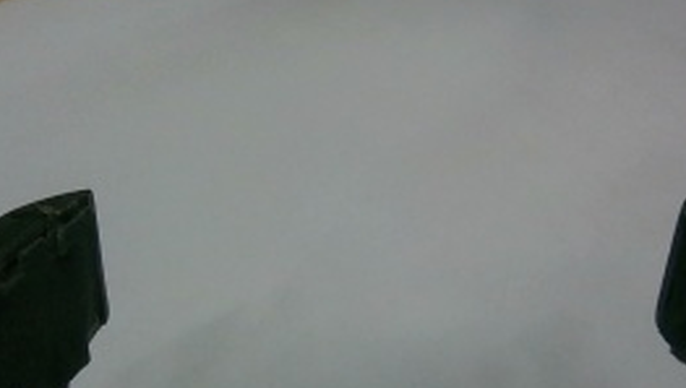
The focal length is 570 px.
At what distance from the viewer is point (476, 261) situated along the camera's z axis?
188 millimetres

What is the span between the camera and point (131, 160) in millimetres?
232

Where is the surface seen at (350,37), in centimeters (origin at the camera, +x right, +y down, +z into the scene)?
(0.4, -8.3, 30.2)

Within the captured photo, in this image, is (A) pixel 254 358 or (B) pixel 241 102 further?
(B) pixel 241 102

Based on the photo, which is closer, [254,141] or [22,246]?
[22,246]

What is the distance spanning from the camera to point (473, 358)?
0.533 feet

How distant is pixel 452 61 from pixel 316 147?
0.302 feet

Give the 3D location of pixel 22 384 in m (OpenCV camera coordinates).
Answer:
(-0.040, 0.024, 0.069)

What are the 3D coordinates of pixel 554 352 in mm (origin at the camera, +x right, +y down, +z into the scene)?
(60, 46, 163)

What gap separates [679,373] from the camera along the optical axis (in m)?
0.157

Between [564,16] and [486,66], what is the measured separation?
7.0 centimetres

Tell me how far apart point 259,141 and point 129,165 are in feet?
0.177

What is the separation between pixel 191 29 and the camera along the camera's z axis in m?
0.315

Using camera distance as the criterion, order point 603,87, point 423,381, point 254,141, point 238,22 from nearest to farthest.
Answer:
point 423,381 < point 254,141 < point 603,87 < point 238,22

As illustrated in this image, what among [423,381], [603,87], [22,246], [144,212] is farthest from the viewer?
[603,87]

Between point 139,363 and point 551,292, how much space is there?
5.00 inches

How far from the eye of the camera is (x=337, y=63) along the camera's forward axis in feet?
0.924

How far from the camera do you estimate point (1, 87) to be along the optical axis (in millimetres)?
277

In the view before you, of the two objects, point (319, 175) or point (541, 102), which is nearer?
point (319, 175)

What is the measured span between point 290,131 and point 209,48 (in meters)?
0.089

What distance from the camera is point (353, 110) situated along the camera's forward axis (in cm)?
25.3

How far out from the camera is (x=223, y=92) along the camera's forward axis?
0.875 ft

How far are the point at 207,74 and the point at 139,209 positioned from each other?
9.5cm
